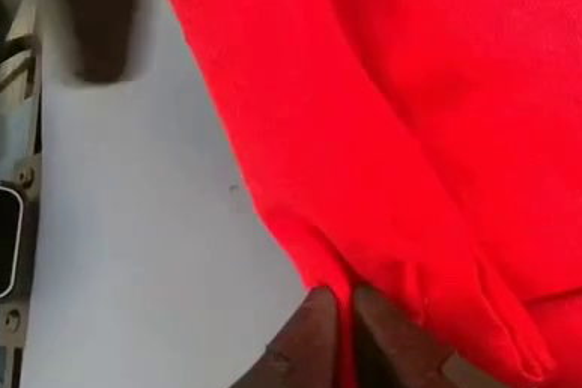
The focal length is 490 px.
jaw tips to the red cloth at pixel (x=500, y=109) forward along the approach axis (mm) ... 17
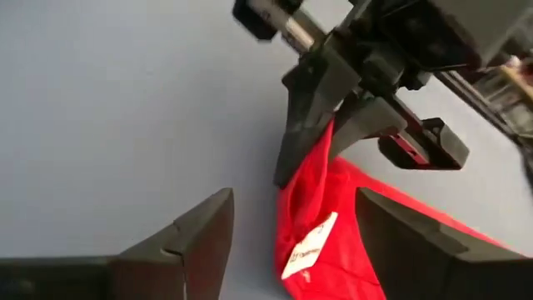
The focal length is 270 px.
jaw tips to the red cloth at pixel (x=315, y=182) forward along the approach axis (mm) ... 27
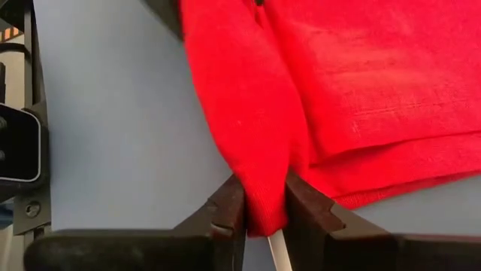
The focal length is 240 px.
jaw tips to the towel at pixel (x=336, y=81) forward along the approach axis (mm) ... 34
